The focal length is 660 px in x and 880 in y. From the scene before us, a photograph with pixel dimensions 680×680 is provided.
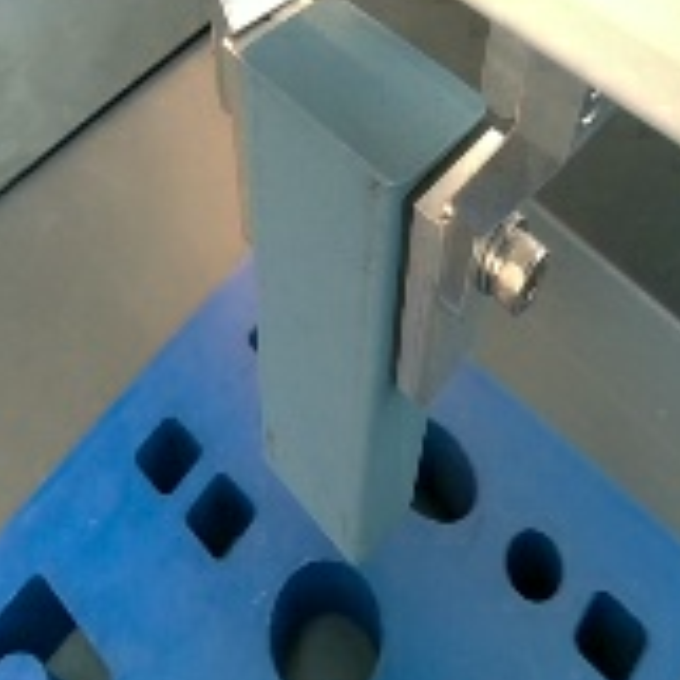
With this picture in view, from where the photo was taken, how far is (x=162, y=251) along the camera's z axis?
39.2 cm

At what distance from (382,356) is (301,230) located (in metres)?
0.025

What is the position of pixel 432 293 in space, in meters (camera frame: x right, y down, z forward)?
(0.016, -0.006, 0.117)

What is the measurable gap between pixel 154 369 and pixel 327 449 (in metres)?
0.156

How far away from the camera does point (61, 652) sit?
0.932 ft

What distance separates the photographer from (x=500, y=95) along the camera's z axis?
0.110 metres

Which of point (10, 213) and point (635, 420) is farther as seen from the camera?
point (10, 213)

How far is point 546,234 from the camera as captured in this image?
390mm

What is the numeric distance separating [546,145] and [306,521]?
180 mm

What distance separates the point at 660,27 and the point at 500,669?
0.652 feet

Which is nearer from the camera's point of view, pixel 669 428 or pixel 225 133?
pixel 669 428

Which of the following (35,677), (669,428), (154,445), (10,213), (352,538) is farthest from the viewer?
(10,213)

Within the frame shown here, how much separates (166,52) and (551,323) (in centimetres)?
29.4

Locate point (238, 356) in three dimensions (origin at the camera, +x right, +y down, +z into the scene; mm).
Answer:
(-46, 6, 297)

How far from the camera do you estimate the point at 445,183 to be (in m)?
0.109

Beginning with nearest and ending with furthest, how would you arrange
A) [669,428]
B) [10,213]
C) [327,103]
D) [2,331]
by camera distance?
[327,103] < [669,428] < [2,331] < [10,213]

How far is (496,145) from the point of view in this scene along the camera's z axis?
0.110 meters

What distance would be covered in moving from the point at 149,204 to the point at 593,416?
272 mm

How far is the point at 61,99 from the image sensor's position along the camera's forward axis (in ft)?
1.416

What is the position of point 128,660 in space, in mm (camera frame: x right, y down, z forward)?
(-79, 90, 237)

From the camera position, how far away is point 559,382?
346 millimetres

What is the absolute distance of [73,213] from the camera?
408 millimetres

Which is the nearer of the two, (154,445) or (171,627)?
(171,627)
